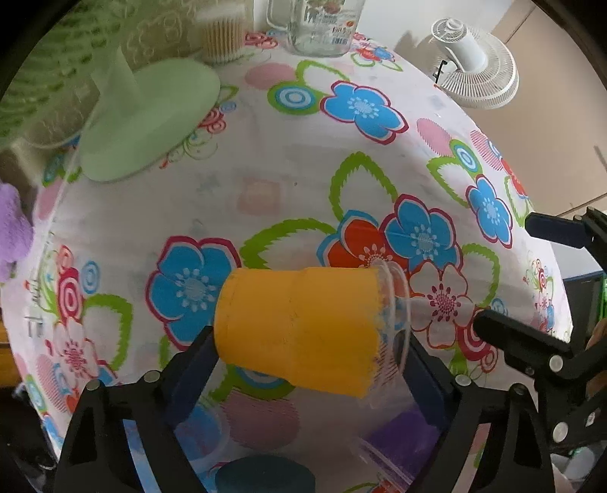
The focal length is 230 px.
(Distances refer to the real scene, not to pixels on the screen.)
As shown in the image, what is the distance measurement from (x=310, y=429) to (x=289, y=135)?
0.228 m

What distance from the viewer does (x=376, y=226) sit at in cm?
16.6

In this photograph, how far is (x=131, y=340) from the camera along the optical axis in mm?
130

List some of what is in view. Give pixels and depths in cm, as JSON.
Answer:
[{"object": "orange plastic cup", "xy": [300, 330], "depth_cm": 8.9}]

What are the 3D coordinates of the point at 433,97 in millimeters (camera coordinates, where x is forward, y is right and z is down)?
(215, 169, -221)

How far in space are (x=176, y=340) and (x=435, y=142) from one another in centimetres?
29.4

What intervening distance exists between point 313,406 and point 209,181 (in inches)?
7.05

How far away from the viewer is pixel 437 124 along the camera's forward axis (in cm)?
20.3

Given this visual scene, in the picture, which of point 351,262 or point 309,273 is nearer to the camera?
point 309,273

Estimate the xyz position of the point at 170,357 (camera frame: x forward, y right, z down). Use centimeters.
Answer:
(13.3, -9.4, 6.5)

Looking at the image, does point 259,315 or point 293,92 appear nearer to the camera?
point 259,315

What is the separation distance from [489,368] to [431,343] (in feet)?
0.299

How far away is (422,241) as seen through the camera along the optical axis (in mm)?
169

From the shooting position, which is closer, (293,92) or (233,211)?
(233,211)

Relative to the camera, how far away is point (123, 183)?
14.9 cm

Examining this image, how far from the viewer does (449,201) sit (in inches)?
7.13

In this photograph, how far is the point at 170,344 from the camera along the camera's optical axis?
13.4 centimetres

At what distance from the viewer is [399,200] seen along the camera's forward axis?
173mm
